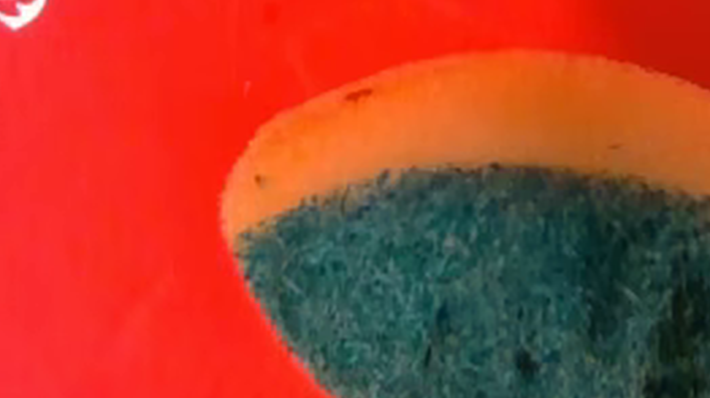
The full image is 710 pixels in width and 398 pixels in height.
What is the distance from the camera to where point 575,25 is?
0.460ft

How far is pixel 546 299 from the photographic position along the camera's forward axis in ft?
0.235

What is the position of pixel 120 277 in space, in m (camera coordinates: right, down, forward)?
(-0.036, 0.012, 0.150)

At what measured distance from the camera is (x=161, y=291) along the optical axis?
5.93 inches

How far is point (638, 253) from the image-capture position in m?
0.071

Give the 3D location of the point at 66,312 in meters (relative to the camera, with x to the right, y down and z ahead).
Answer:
(-0.045, 0.018, 0.151)

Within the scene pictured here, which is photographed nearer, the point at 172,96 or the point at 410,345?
the point at 410,345

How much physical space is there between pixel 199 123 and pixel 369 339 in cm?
7.5

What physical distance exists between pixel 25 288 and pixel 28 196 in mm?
15

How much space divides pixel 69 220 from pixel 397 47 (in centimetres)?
5.8

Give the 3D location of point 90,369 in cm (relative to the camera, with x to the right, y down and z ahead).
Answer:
(-4.2, 2.8, 15.4)

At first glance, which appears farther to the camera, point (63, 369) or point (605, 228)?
point (63, 369)

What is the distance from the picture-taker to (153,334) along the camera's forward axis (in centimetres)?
15.3

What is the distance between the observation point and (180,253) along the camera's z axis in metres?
0.149

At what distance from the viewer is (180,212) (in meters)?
0.147

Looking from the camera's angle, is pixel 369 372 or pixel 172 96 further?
pixel 172 96

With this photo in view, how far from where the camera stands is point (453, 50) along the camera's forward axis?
5.53 inches

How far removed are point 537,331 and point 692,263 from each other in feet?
0.048

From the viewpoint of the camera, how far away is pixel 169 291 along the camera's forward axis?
5.94 inches

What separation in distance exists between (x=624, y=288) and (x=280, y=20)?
84 millimetres
